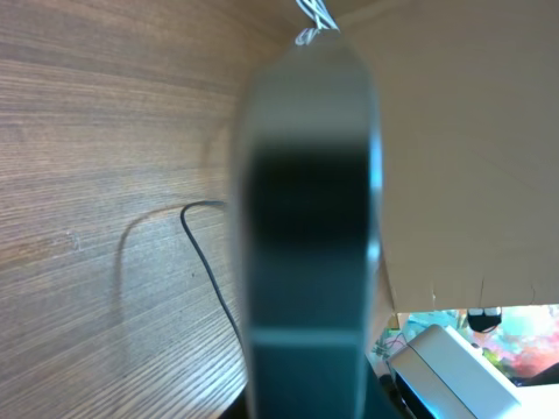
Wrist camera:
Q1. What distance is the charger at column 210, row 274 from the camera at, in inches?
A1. 18.0 inches

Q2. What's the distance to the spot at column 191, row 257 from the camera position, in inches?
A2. 17.2 inches

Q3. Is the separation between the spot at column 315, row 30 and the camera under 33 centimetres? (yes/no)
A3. no

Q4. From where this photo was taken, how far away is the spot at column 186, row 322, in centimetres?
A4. 41.7 centimetres

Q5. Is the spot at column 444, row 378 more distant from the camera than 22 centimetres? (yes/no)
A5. no

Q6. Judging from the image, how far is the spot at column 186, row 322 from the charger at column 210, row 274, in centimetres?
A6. 6.3 centimetres

